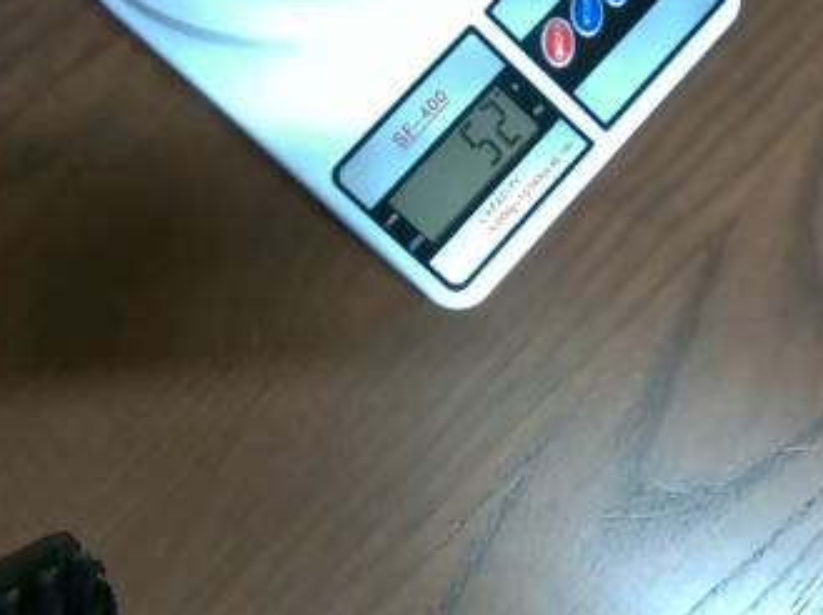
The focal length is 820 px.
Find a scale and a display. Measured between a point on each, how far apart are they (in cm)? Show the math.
Scale: at (446, 93), depth ≈ 26.0 cm
Display: at (474, 156), depth ≈ 26.2 cm
Offset in the image plane ≈ 2.1 cm
Depth offset = 26.2 − 26.0 = 0.2 cm
Distance = √(offset in the image plane² + depth offset²) = √(2.1² + 0.2²) = 2.1 cm
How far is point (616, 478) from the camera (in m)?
0.274
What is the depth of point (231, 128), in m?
0.274
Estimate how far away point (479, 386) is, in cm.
27.3
